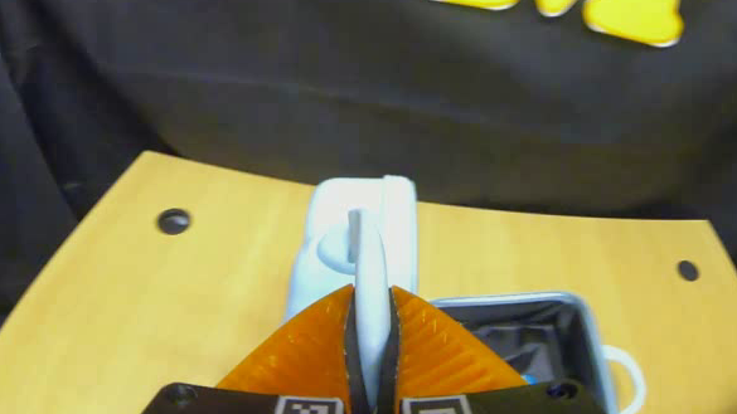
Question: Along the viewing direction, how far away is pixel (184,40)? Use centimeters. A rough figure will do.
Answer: 44 centimeters

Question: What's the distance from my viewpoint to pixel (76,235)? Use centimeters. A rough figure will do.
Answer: 46 centimeters

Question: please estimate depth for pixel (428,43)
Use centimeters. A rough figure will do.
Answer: 41 centimeters

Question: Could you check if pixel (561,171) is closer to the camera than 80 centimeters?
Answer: yes

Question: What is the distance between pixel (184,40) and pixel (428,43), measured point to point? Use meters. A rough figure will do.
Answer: 0.32 meters

